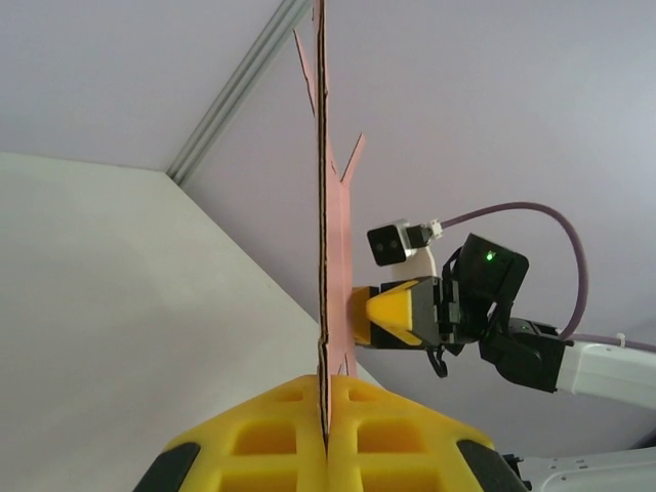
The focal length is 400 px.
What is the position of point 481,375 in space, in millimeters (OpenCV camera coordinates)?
(316, 261, 805)

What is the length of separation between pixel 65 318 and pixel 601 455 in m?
0.603

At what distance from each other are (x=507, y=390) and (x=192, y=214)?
0.715 metres

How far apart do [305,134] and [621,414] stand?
807 mm

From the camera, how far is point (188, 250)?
2.194 ft

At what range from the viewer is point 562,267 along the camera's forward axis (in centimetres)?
72.5

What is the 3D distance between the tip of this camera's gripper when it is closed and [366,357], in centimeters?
79.1

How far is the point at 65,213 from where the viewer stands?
1.733ft

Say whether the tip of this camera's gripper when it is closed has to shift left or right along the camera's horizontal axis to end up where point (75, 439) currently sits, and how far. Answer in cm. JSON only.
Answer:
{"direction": "left", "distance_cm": 20.2}

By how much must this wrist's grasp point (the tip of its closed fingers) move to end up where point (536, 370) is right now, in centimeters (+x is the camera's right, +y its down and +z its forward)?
(21.3, 9.2, 31.1)

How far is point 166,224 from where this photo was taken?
0.683m

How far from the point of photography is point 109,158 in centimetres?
69.6

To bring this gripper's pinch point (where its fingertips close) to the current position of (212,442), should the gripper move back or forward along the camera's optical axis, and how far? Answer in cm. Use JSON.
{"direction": "back", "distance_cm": 3.0}

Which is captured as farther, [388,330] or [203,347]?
[203,347]

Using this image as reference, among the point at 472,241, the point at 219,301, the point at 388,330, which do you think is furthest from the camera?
the point at 219,301

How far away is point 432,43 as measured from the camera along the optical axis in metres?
0.705

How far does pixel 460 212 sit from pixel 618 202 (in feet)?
0.850

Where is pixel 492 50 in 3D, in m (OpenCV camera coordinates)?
(0.289, -0.335, 0.684)

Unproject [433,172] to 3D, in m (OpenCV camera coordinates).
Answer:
(0.203, -0.136, 0.748)

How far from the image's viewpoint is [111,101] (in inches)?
24.26

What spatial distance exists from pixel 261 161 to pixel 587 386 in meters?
0.647

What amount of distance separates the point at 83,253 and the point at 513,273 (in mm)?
495

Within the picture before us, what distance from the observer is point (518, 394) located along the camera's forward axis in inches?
31.20

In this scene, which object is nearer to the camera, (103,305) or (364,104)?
(103,305)

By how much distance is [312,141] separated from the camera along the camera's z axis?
0.781 m

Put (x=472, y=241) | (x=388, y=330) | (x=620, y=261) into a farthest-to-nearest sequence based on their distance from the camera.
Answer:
(x=620, y=261) → (x=472, y=241) → (x=388, y=330)

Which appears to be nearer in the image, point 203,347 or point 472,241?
point 472,241
